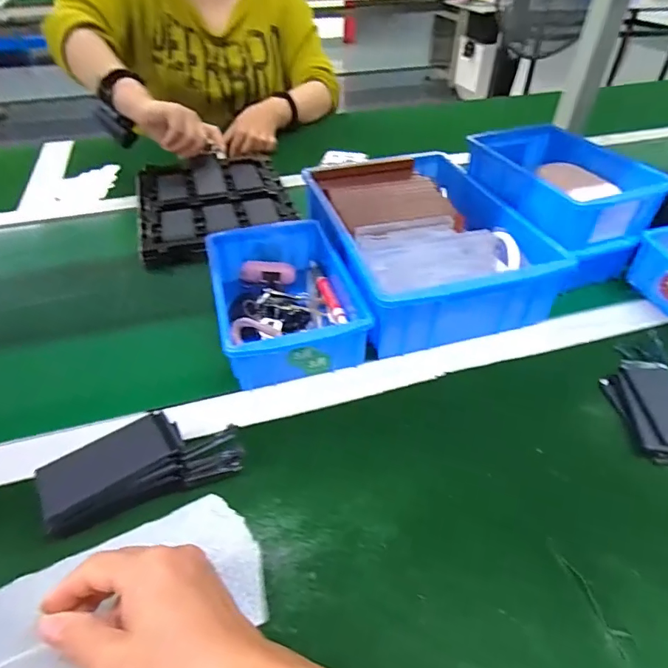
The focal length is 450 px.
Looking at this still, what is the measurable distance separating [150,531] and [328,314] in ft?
0.846

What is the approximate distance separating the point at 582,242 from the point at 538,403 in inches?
7.22

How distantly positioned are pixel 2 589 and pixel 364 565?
0.245m

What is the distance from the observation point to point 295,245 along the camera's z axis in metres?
0.534

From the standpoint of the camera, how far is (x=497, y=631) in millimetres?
272

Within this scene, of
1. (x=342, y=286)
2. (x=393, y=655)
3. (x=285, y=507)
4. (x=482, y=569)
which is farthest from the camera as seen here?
(x=342, y=286)

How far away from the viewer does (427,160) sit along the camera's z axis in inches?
24.23

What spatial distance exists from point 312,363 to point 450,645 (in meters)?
0.240

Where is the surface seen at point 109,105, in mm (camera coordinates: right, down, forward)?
(-342, -348, 694)

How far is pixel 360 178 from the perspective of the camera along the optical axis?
0.578 meters

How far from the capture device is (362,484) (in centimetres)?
35.0

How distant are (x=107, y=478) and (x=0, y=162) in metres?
1.167

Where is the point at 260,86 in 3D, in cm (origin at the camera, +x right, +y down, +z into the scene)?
(-15.0, -50.6, 93.4)

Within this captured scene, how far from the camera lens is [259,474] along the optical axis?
1.176ft

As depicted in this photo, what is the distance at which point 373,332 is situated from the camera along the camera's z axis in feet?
1.366

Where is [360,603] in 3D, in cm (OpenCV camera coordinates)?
(1.7, 17.4, 28.4)

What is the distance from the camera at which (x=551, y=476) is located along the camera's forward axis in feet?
1.140

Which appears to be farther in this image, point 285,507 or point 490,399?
point 490,399

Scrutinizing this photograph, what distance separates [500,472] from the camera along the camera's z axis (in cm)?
35.0

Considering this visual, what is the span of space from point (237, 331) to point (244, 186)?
1.096 ft

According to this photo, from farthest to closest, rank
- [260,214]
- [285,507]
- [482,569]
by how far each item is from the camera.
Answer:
[260,214]
[285,507]
[482,569]

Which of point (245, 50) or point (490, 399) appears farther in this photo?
point (245, 50)

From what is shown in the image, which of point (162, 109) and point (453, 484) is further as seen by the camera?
point (162, 109)
